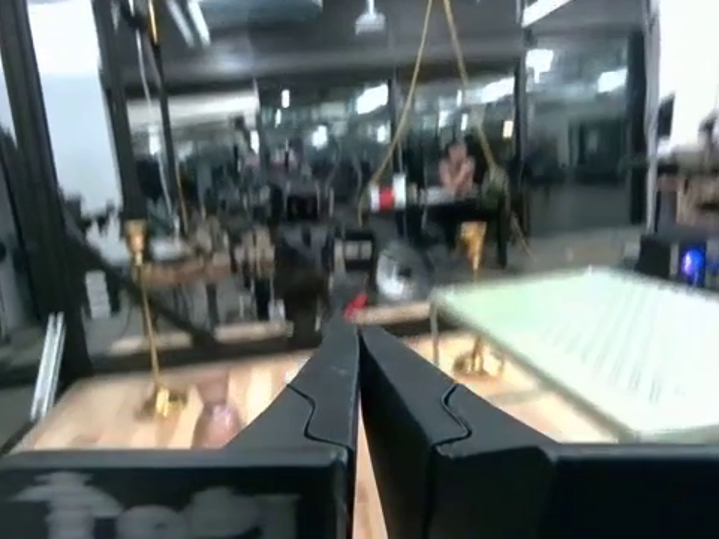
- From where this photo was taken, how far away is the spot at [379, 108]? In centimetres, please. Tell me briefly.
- Looks like 354.3 cm.
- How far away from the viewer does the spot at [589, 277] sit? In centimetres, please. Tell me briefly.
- Close to 55.9 cm.
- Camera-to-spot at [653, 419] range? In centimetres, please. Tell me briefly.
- Roughly 26.3 cm from the viewpoint.
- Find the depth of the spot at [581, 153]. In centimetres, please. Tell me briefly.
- Around 366.6 cm.
